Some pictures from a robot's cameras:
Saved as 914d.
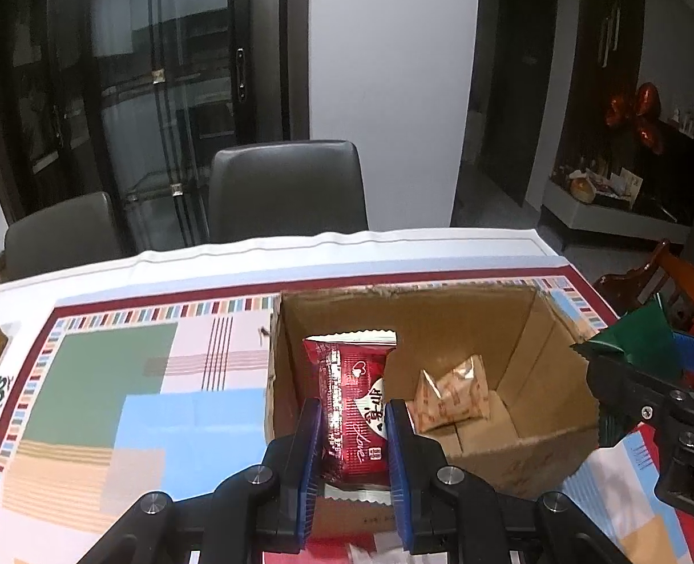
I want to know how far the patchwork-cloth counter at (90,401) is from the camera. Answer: 33.7 cm.
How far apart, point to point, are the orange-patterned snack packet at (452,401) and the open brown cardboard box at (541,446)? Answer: 13.8 cm.
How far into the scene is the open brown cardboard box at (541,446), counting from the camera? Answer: 16.1 cm.
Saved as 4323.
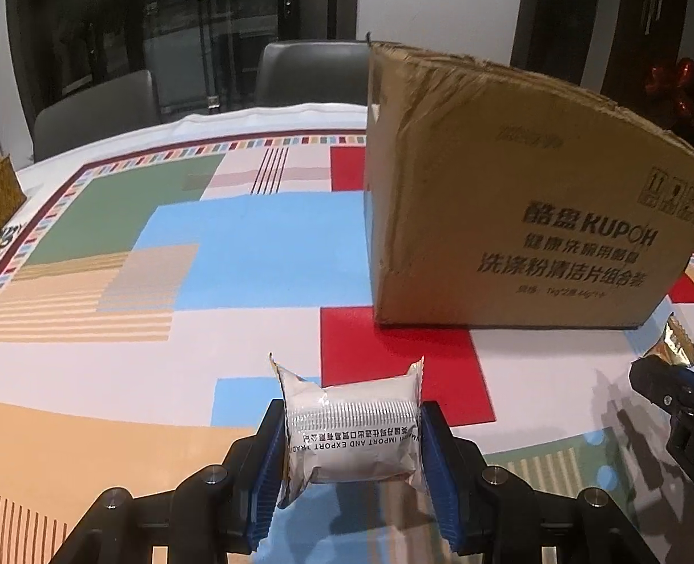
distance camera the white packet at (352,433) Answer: 9.6 cm.
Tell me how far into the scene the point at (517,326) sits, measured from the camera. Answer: 22.0 cm.
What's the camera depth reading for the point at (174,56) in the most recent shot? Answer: 111.9 cm.
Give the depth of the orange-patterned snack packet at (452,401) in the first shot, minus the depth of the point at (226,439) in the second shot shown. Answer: 13.6 cm.
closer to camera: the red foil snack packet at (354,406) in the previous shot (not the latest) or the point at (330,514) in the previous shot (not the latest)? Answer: The red foil snack packet at (354,406) in the previous shot (not the latest).
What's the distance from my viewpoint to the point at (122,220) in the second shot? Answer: 31.4 cm.
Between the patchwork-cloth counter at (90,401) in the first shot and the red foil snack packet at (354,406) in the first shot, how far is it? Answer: 41.3 cm.
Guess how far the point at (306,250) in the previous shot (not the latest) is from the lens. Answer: 60.2 cm.
